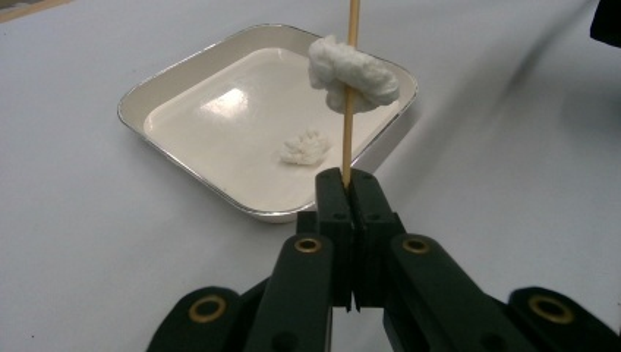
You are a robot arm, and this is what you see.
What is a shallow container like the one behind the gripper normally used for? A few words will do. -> Holding or carrying small items
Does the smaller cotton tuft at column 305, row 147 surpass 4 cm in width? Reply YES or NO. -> NO
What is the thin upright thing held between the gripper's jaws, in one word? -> Stick
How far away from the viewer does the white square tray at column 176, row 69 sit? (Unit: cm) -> 22.1 cm
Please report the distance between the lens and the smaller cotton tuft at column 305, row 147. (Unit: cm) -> 18.6 cm
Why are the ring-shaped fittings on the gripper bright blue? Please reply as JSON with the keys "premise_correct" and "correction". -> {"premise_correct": false, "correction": "The ring-shaped fittings on the gripper are brass or gold coloured, not bright blue."}
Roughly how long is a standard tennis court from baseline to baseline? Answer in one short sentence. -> A standard tennis court is about 23.8 metres (78 feet) long.
